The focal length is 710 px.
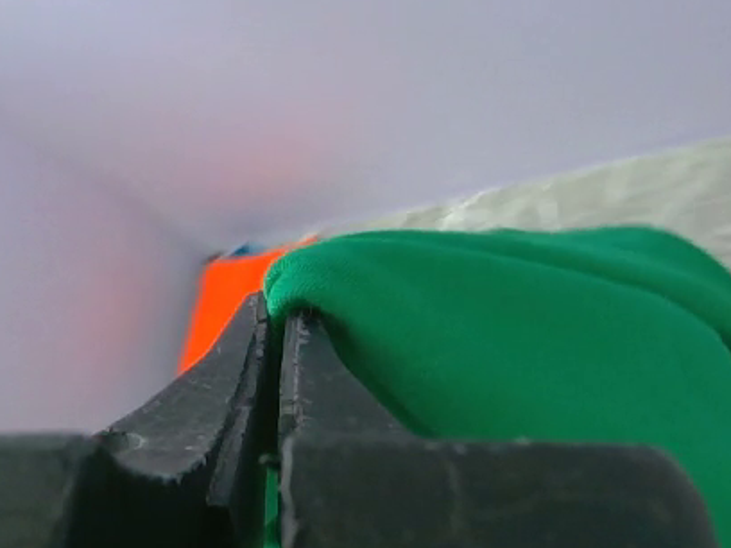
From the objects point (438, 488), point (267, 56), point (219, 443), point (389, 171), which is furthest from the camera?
point (389, 171)

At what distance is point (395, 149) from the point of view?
81.5cm

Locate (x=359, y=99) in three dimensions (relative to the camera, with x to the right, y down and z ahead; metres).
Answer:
(-0.007, -0.186, 0.741)

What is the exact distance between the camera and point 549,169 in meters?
0.80

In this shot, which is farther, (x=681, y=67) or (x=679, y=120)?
(x=679, y=120)

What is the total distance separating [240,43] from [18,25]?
0.25 meters

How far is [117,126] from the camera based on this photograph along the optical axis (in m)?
0.86

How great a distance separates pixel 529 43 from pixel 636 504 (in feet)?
2.15

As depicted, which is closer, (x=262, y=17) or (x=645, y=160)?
(x=262, y=17)

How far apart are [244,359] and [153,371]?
98.3 cm

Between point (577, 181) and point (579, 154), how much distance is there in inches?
1.15

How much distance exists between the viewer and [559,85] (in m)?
0.68

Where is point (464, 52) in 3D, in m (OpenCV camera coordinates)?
(0.093, -0.208, 0.658)

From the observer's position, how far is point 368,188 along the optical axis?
89.7 cm

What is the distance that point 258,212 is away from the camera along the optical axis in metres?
1.00

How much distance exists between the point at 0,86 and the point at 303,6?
0.43 m

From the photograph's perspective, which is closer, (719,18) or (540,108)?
(719,18)

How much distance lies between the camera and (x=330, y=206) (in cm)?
95.6

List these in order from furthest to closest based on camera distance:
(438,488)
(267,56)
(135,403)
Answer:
(135,403)
(267,56)
(438,488)

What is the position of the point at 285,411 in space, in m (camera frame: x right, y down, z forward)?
(-0.010, 0.017, 0.087)

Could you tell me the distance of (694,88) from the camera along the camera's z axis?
65.9 cm

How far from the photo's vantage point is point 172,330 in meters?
1.07

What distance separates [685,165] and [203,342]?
62.3 cm
